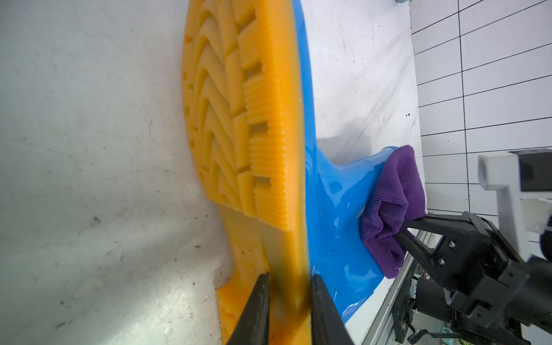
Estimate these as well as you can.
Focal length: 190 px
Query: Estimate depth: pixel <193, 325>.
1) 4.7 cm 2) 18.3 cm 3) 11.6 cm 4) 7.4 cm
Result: 3
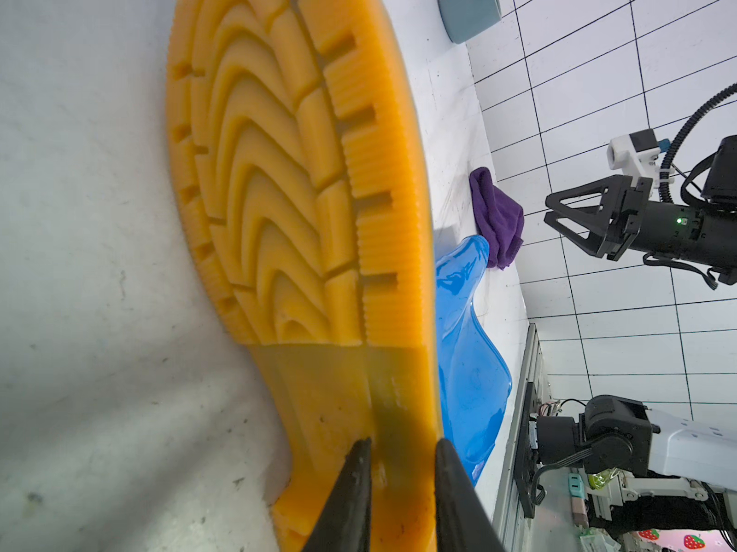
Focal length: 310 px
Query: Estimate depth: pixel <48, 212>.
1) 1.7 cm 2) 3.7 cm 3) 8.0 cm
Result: 3
